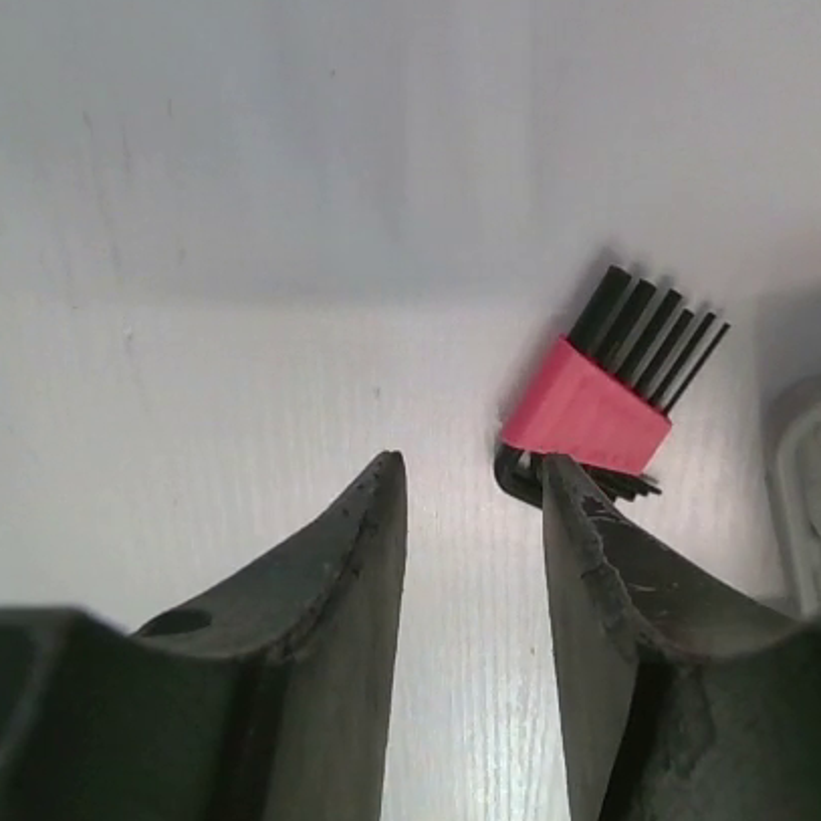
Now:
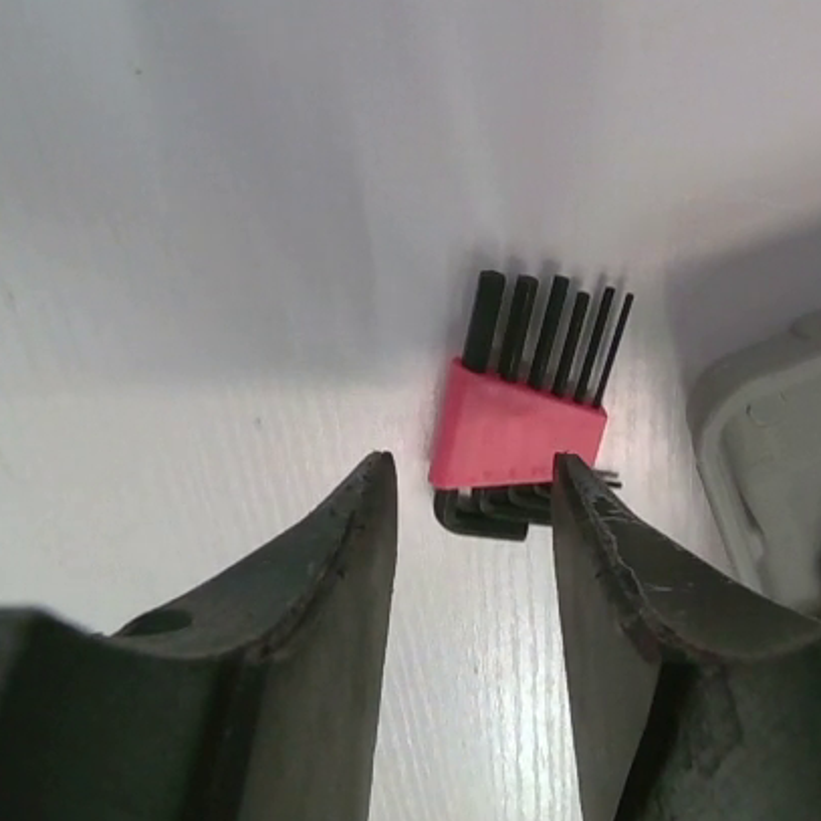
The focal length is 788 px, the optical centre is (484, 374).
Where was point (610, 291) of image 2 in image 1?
[710, 316]
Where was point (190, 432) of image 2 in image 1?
[315, 393]
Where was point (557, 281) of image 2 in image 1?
[671, 294]
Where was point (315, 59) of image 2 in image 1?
[485, 78]
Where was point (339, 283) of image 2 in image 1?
[472, 274]
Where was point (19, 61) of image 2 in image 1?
[233, 51]
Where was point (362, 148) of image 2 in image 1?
[511, 158]
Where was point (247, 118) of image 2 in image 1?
[417, 121]
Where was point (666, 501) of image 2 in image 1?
[730, 509]
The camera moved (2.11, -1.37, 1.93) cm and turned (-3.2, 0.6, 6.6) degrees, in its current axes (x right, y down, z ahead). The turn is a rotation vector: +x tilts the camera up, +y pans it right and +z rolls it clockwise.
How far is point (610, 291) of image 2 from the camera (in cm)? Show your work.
Same point in image 1: (710, 316)
Lens distortion: small
With the camera's turn undone = (710, 316) rotated by (3.2, -0.6, -6.6) degrees = (692, 247)
Parallax in x = 692 − 610 = 82 px
Pixels from centre = 692 − 484 = 208 px
Depth = (focal length × move right − pixels from centre × move ahead) / parallax = (788 × 2.11 − 208 × 1.93) / 82 = (1662.68 − 401.44) / 82 = 1261.24 / 82 = 15.4 cm
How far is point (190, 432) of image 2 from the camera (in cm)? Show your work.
Same point in image 1: (315, 393)
Lens distortion: small
With the camera's turn undone = (315, 393) rotated by (3.2, -0.6, -6.6) degrees = (307, 369)
Parallax in x = 307 − 190 = 117 px
Pixels from centre = 307 − 484 = -177 px
Depth = (focal length × move right − pixels from centre × move ahead) / parallax = (788 × 2.11 − (-177) × 1.93) / 117 = (1662.68 − (-341.61)) / 117 = 2004.29 / 117 = 17.1 cm
